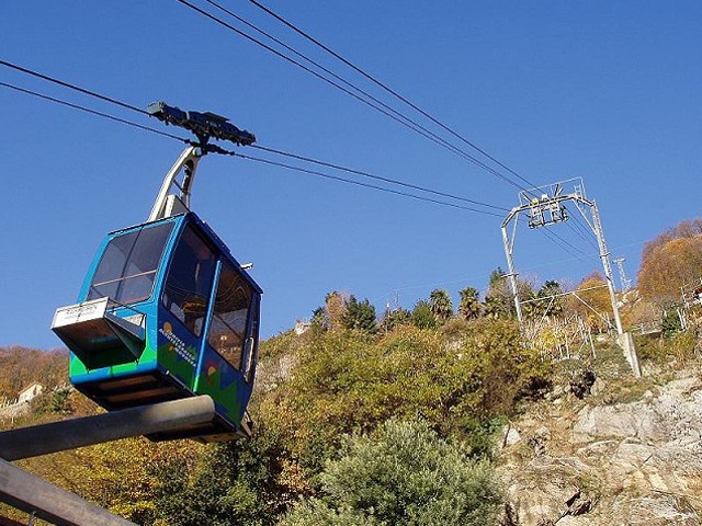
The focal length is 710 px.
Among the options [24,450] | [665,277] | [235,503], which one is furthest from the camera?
[665,277]

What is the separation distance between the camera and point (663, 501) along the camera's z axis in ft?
67.0

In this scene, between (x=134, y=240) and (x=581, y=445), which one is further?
(x=581, y=445)

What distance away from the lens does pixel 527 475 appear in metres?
22.7

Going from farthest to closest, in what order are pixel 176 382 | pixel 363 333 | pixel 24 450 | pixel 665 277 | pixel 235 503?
pixel 665 277 → pixel 363 333 → pixel 235 503 → pixel 176 382 → pixel 24 450

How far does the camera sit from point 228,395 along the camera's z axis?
9.27 metres

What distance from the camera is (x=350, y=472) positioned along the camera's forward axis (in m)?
20.5

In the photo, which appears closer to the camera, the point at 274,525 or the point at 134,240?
the point at 134,240

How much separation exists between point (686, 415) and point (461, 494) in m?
9.38

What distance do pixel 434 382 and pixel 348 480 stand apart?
29.7ft

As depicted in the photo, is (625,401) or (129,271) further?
(625,401)

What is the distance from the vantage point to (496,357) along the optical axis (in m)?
29.9

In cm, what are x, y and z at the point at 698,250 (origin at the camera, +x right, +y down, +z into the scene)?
(2813, -102, 5728)

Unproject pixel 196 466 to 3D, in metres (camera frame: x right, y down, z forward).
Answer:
(-5.87, 7.75, 26.92)

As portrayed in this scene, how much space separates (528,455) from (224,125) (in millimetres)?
19125

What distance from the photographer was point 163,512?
2417 cm

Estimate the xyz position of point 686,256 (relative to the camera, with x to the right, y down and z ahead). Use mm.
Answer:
(27229, -490, 57438)

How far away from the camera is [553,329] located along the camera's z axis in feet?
120

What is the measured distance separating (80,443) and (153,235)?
4.18 m

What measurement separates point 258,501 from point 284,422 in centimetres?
396

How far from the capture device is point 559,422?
26641mm

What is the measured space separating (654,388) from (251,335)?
65.6 feet

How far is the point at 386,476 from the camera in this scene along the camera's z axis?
20078 mm
